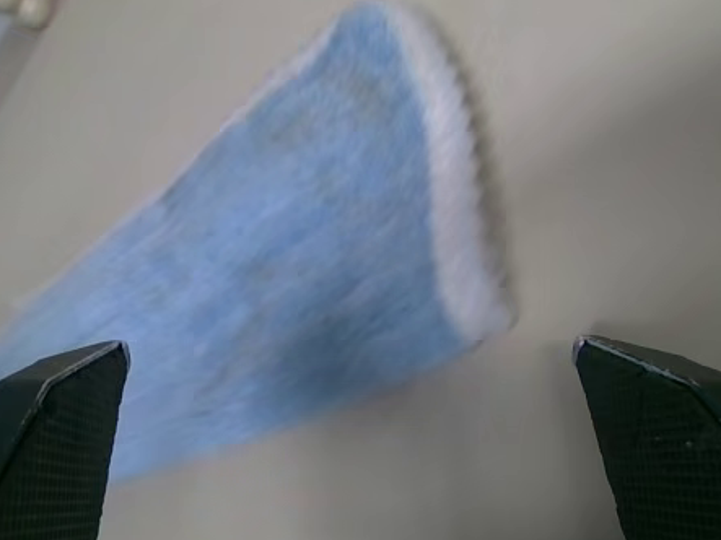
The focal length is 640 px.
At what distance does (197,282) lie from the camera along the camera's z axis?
19.3 centimetres

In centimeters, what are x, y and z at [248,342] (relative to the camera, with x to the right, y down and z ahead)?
(-2.9, 1.9, 16.8)

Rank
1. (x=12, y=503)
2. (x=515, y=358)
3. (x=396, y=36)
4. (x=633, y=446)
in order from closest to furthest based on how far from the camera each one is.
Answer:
1. (x=12, y=503)
2. (x=633, y=446)
3. (x=515, y=358)
4. (x=396, y=36)

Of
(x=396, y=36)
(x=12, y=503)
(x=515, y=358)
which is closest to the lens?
(x=12, y=503)

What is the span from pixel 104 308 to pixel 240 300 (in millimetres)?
88

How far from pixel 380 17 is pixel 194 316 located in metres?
0.097

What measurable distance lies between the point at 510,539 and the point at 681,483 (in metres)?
0.037

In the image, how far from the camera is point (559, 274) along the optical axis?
0.379 ft

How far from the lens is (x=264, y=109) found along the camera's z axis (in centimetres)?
19.5

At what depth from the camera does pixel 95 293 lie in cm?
24.7

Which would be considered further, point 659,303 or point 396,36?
point 396,36

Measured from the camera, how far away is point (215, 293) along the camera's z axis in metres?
0.186

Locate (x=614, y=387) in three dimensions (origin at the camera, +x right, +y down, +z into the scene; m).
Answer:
(0.034, 0.016, 0.089)

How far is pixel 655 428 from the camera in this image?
0.080 m

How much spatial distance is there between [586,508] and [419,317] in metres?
0.046

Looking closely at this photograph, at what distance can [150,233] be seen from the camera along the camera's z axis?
0.225 m

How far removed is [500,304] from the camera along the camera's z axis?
0.121 m

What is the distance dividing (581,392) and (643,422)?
0.023 meters

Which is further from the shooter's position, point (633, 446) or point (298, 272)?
point (298, 272)

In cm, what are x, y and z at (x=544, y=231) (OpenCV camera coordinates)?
(3.3, -0.7, 12.0)

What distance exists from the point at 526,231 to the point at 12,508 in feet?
0.312

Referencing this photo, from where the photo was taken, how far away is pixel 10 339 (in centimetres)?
30.2

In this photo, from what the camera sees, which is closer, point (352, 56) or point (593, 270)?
point (593, 270)
